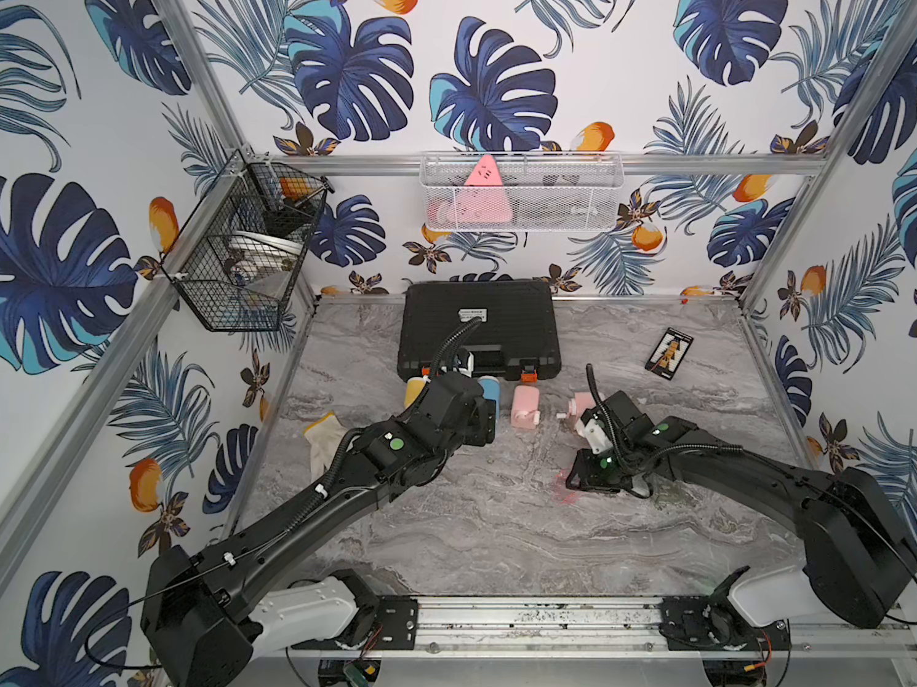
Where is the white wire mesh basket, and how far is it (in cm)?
(464, 190), 93.4 cm
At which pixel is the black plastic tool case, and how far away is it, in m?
(437, 318), 1.103 m
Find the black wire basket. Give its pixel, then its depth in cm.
(236, 265), 85.0 cm
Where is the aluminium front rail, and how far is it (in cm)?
(460, 626), 77.3 cm
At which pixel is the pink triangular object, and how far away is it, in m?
(483, 199), 0.921 m
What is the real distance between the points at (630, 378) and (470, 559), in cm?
53.9
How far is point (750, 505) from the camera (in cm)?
53.2
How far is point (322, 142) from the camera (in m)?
0.94
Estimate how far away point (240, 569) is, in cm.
41.8
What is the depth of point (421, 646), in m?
0.74
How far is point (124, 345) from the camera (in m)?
0.63
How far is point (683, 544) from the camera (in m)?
0.85
